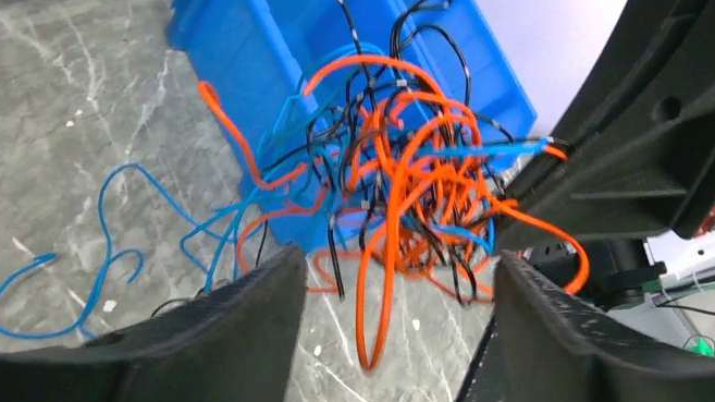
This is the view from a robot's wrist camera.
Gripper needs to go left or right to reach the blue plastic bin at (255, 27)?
Left.
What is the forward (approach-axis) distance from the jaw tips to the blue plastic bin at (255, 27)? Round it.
0.20 m.
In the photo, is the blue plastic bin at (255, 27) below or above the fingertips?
Above.
